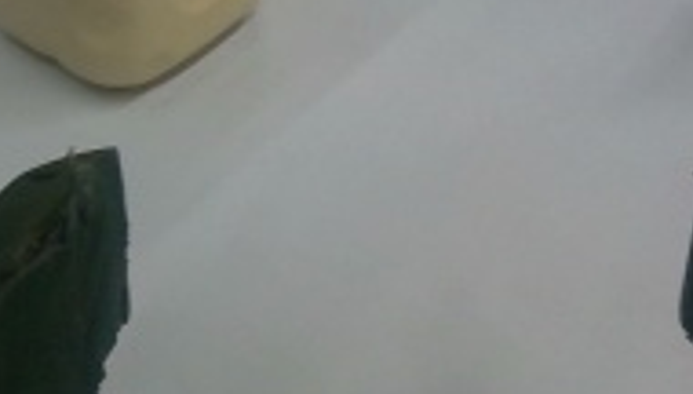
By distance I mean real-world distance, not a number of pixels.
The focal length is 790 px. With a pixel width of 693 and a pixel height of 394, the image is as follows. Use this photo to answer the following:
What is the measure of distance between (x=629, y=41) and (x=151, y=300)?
0.681ft

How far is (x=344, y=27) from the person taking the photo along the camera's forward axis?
11.91 inches

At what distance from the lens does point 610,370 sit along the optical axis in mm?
218

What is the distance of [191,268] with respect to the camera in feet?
0.750

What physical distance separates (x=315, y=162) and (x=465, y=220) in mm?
52

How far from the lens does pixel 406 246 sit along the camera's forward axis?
0.239 m

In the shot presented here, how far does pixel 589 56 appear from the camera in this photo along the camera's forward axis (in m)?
0.302

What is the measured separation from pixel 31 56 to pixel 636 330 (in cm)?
22.1

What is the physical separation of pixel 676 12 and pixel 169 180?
0.218 meters

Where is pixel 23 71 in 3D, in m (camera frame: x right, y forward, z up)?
(-0.114, 0.275, 0.044)

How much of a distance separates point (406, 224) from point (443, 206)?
0.014 metres

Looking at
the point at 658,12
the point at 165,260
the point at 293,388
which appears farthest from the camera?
the point at 658,12

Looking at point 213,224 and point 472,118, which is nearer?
point 213,224

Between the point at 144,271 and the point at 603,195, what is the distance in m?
0.146

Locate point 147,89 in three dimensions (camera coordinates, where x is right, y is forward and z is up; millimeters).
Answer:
(-69, 274, 38)

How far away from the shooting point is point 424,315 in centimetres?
22.4

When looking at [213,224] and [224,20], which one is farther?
[224,20]

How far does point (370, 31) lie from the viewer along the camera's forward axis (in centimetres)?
30.2

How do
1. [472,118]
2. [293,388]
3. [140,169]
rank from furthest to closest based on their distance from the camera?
[472,118] → [140,169] → [293,388]

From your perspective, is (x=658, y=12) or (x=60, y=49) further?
(x=658, y=12)

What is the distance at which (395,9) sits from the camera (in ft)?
1.025

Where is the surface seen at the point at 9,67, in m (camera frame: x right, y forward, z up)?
(-0.120, 0.276, 0.046)

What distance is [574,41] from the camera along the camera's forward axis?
30.7 cm
